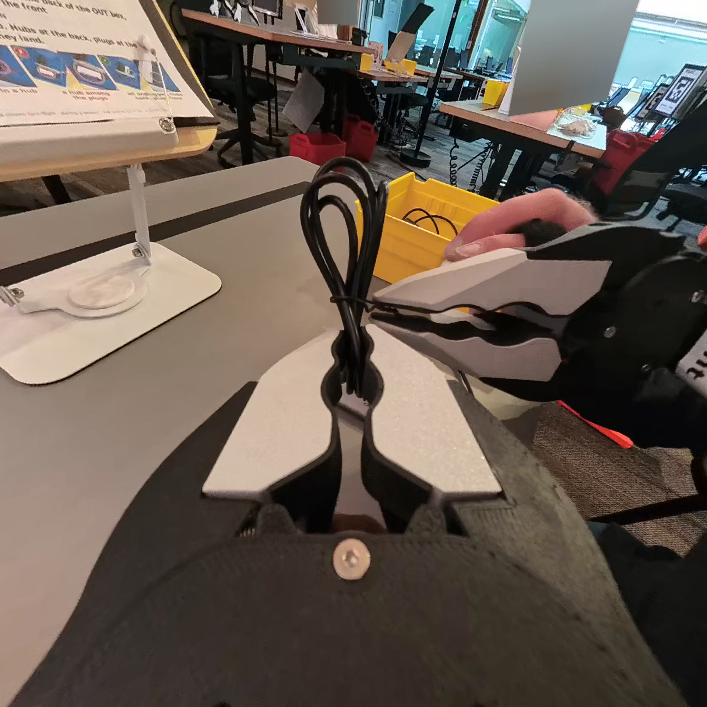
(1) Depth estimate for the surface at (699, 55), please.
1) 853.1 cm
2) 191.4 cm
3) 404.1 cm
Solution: 3
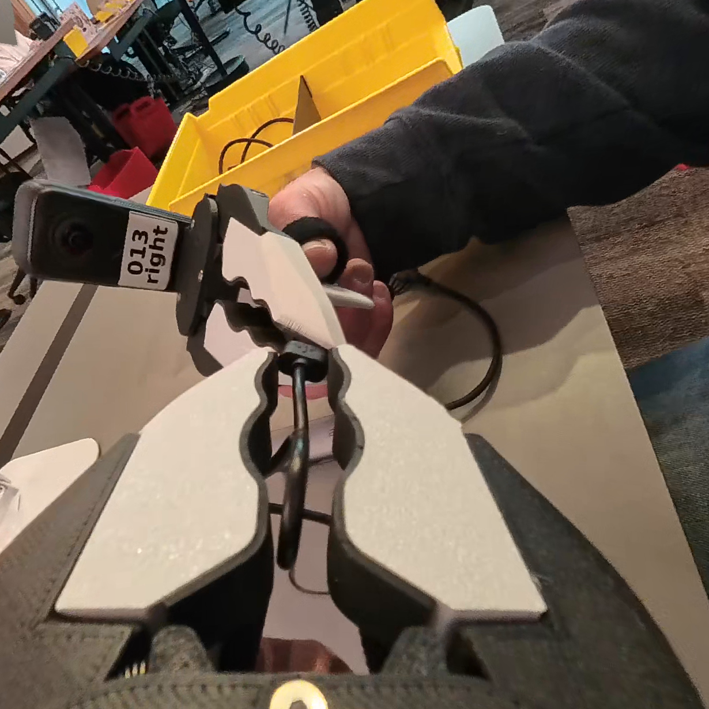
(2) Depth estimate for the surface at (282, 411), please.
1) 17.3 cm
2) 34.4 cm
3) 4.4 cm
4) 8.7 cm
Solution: 2
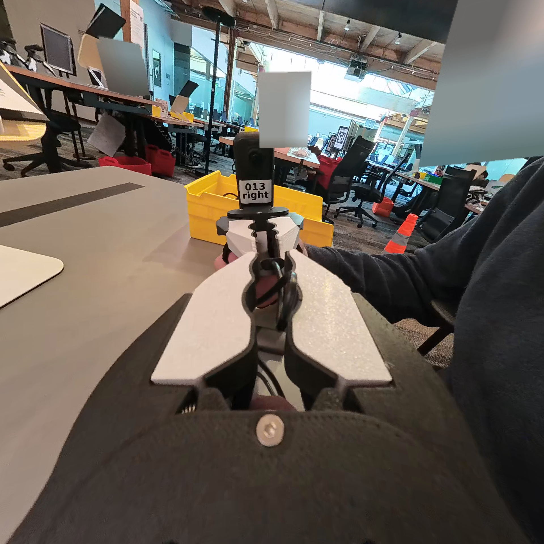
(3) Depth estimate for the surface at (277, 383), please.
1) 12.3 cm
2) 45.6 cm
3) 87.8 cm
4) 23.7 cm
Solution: 4
